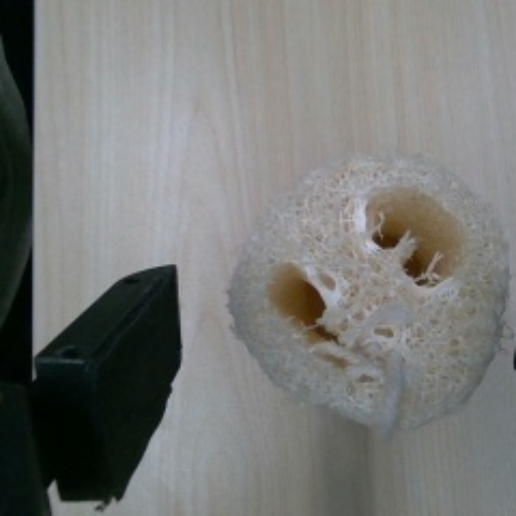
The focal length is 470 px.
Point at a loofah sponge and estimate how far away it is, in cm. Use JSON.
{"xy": [370, 280], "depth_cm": 10.1}
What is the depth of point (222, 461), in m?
0.175
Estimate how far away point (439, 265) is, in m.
0.104
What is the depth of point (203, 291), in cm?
18.4
